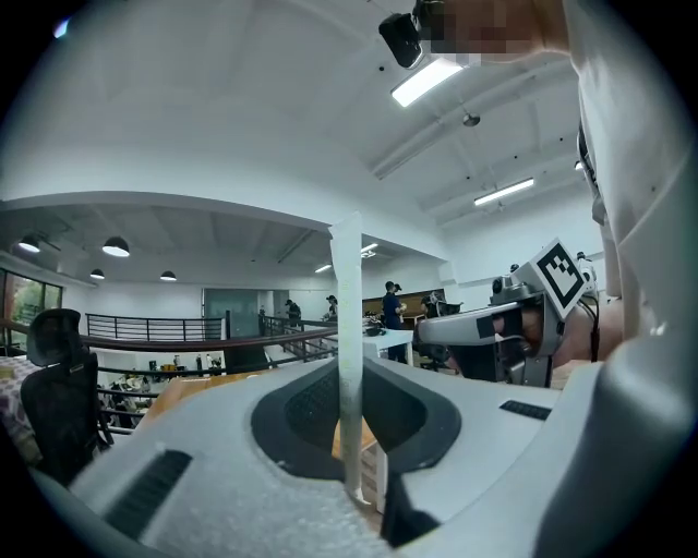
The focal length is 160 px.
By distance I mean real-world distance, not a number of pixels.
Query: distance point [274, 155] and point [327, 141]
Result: 106 cm.
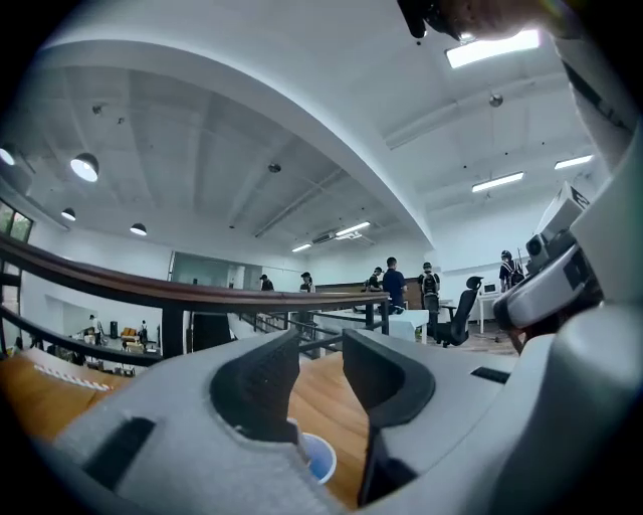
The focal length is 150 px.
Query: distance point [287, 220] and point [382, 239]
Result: 345 cm.
